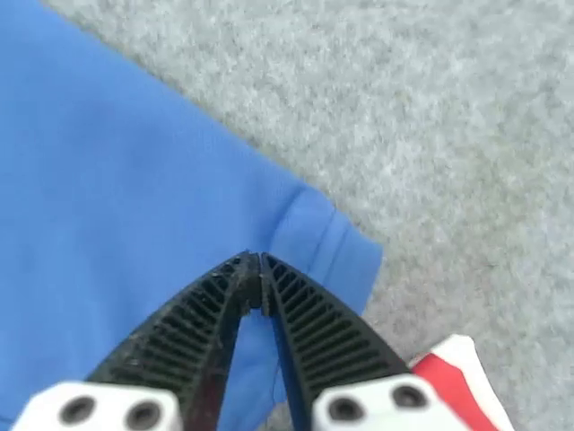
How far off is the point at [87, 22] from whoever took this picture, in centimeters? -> 13.4 centimeters.
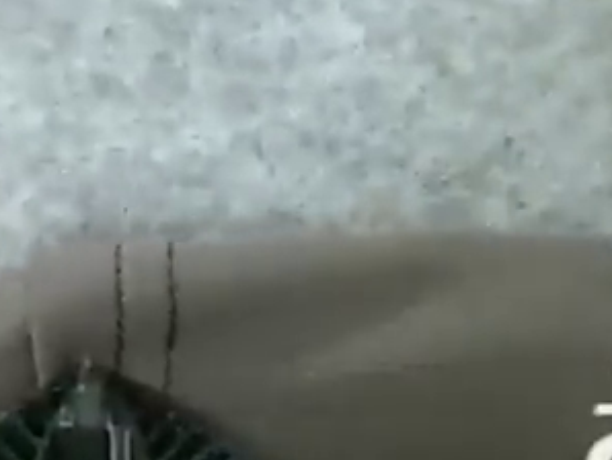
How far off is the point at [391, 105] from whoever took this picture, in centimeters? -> 11.9 centimeters.
